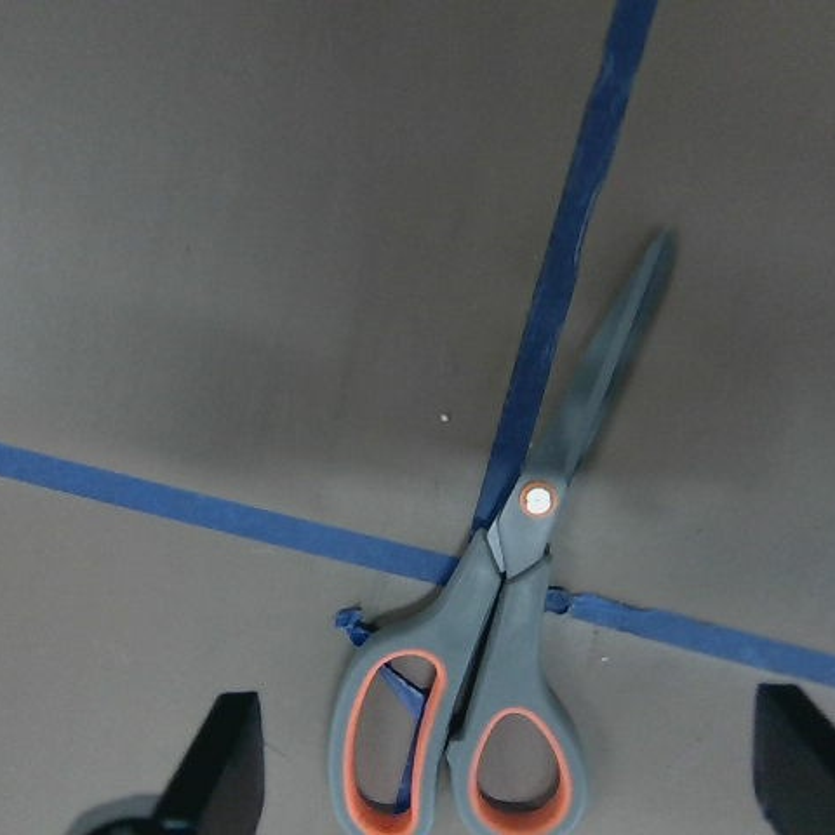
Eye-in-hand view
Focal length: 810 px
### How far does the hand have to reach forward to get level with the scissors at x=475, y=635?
Roughly 0.049m

